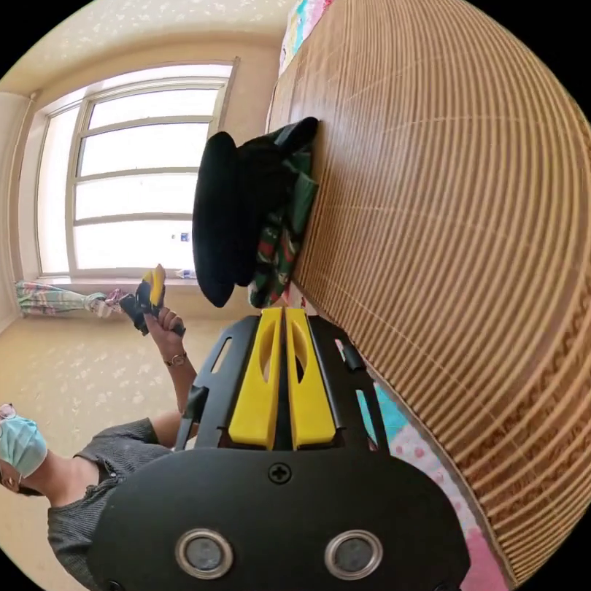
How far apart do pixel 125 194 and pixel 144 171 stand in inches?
9.70

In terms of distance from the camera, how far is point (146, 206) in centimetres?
129.5

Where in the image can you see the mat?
[454,249]

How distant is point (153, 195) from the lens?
4.217ft

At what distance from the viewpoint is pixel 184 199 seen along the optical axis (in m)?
1.39

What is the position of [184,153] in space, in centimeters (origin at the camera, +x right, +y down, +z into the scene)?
(-82.0, -112.2, 124.2)

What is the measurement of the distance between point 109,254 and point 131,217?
15.11 inches

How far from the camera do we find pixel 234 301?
1.71 metres

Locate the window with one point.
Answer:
(127, 184)

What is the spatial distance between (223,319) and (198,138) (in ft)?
5.03

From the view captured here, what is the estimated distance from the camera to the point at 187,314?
1.60m

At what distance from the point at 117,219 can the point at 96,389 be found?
1.31 m

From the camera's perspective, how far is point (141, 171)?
45.95 inches

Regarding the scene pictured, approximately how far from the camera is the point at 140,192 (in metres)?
1.24

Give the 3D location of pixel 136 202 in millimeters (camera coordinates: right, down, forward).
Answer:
(-1243, -783, 1252)

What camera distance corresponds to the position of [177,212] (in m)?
1.40
